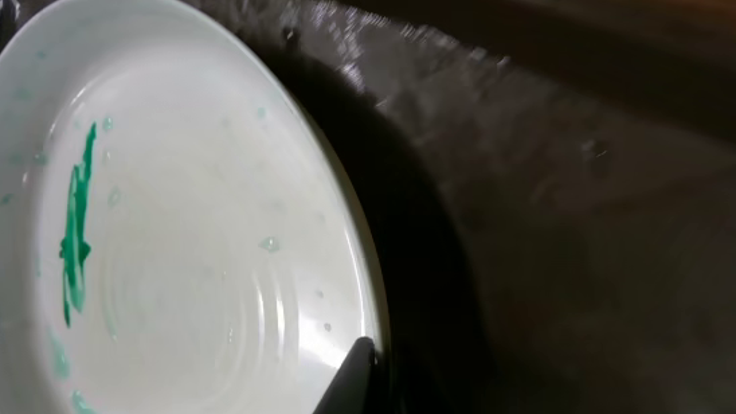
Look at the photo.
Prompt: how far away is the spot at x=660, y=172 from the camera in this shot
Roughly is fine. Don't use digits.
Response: Eight centimetres.

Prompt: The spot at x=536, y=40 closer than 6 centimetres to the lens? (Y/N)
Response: N.

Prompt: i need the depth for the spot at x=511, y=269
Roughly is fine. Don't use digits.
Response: Ten centimetres.

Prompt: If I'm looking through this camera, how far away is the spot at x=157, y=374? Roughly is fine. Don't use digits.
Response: Fifteen centimetres.

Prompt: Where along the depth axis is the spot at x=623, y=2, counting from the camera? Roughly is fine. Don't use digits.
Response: Eight centimetres.

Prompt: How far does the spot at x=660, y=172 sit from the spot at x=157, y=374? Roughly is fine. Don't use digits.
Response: Sixteen centimetres.

